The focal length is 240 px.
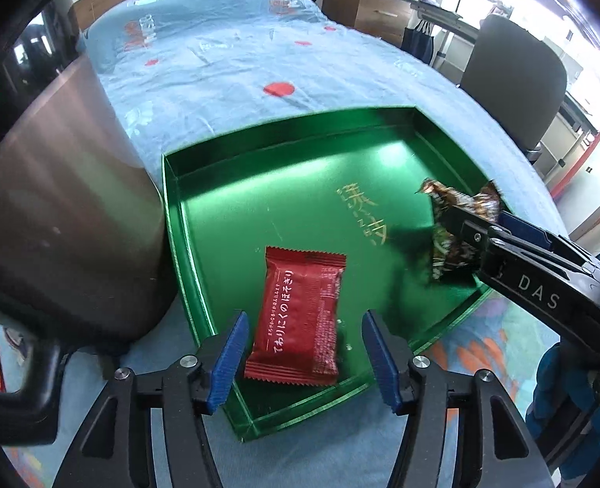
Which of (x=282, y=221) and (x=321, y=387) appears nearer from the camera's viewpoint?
(x=321, y=387)

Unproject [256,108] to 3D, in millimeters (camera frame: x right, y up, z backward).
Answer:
(-53, 165, -254)

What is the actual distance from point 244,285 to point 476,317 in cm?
18.6

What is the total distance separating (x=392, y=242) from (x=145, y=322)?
0.635 feet

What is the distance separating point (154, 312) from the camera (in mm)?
137

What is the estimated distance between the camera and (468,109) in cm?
33.2

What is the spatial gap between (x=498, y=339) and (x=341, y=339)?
14.3cm

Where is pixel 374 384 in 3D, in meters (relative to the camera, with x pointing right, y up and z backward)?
(0.048, -0.090, -0.129)

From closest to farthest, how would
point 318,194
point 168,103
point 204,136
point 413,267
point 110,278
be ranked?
1. point 110,278
2. point 413,267
3. point 318,194
4. point 204,136
5. point 168,103

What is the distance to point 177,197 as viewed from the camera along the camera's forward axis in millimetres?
184

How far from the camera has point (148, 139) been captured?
0.718 ft

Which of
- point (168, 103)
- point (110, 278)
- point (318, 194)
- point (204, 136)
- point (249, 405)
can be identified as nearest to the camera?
point (110, 278)

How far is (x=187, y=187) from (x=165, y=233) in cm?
6.8

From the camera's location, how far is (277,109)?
0.254 metres

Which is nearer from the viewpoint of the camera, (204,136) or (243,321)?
(243,321)

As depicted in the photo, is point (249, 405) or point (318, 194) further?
point (318, 194)

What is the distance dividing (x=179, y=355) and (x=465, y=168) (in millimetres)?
326

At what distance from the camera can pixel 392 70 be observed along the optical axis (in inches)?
14.55

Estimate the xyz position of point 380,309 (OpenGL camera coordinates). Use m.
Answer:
(0.056, -0.045, -0.157)

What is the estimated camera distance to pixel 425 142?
255 mm

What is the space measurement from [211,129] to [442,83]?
19.63 inches

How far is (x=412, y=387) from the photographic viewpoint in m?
0.063

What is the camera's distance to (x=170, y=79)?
0.307 metres
